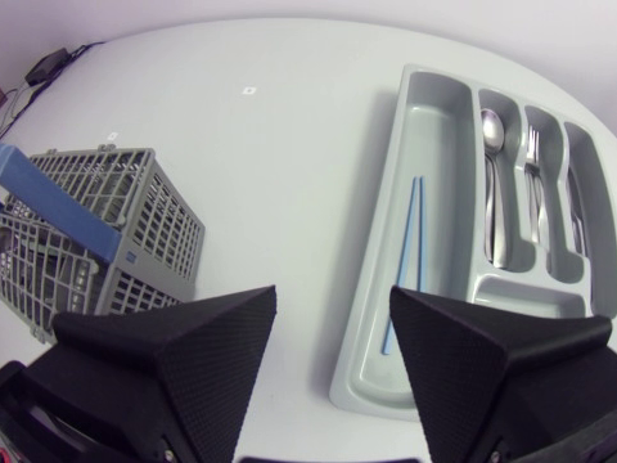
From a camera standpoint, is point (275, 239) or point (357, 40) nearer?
point (275, 239)

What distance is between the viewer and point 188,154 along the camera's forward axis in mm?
331

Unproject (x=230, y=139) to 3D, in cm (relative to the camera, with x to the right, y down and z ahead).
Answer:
(-9.6, -11.0, 33.5)

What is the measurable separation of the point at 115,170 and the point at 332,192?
201mm

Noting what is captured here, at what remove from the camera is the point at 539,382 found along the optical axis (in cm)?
3.7

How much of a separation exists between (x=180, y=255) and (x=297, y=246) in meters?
0.11

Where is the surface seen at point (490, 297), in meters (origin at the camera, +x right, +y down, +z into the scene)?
(0.156, 0.060, 0.214)

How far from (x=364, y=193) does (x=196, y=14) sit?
2.059 ft

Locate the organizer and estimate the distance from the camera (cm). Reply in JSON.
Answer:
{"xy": [381, 296], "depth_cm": 23.7}

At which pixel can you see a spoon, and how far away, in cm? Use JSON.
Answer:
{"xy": [492, 129], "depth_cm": 28.3}

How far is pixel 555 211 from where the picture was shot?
0.24m

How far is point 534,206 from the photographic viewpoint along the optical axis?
0.823 feet

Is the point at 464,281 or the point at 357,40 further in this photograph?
the point at 357,40

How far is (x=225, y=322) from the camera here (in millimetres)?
69

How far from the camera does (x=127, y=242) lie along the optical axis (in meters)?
0.16

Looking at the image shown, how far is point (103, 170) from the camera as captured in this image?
176 millimetres

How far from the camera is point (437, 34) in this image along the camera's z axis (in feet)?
1.45

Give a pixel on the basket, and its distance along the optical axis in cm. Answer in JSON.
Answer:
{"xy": [130, 205], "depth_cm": 16.1}

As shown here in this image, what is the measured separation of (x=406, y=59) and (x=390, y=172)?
28.6cm

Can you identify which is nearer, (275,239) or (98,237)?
(98,237)
